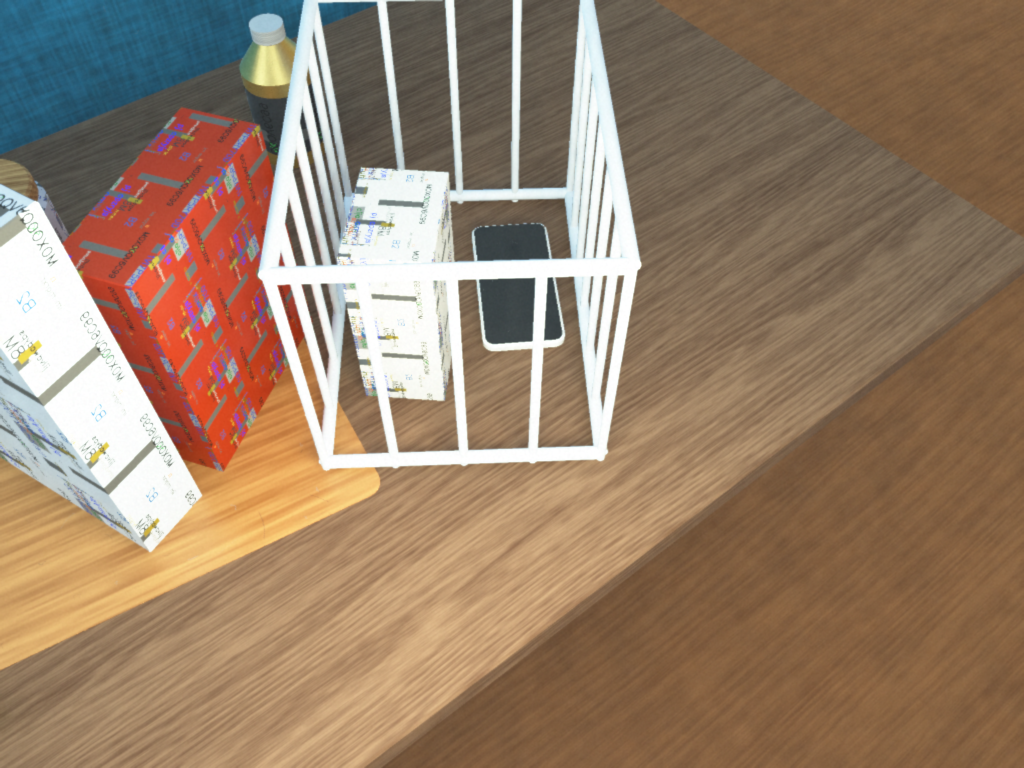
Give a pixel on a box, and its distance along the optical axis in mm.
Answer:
[402,309], 635 mm

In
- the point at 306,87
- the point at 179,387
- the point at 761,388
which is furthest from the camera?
the point at 761,388

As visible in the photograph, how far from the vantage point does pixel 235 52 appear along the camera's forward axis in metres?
1.101

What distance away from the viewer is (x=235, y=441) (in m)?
0.689

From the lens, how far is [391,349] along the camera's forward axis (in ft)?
2.210

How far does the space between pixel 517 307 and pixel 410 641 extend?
11.89 inches

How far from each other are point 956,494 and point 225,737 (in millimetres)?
1249

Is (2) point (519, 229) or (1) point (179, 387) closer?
(1) point (179, 387)

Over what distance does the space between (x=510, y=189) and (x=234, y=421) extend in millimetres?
349

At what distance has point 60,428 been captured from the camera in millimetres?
512

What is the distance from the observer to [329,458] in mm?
677

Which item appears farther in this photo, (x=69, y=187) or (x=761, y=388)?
(x=69, y=187)

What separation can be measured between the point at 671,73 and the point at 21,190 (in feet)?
2.173

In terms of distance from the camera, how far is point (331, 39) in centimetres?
102.1

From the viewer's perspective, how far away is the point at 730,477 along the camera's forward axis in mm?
684

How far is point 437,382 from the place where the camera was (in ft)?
2.308

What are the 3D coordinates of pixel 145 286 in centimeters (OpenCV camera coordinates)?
(-21.6, -5.8, 52.7)

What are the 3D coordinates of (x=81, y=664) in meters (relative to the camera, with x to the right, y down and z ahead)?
(-0.288, 0.187, 0.596)
